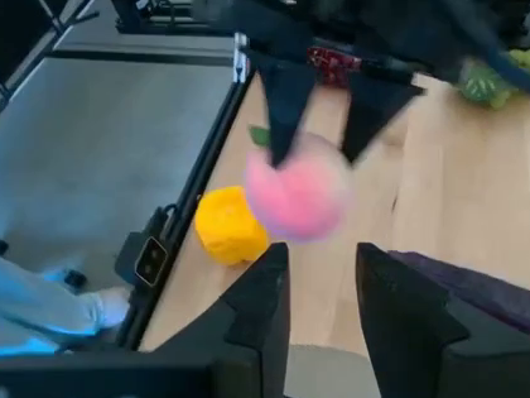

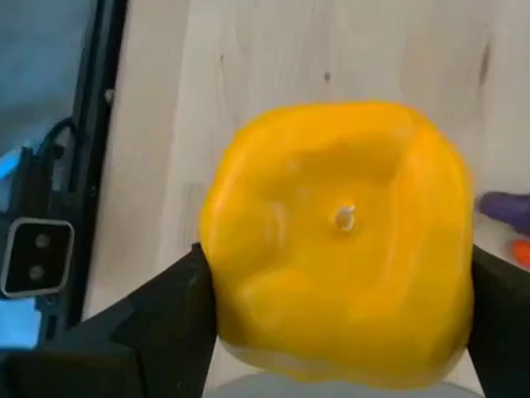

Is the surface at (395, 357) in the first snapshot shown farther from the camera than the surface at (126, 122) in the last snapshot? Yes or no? no
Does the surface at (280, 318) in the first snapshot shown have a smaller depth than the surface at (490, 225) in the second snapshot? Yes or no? yes
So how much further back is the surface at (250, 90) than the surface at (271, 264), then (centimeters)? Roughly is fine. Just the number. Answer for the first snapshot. 53
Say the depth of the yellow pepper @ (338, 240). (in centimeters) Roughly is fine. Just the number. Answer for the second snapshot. 9
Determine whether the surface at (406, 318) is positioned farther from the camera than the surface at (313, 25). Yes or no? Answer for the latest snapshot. no
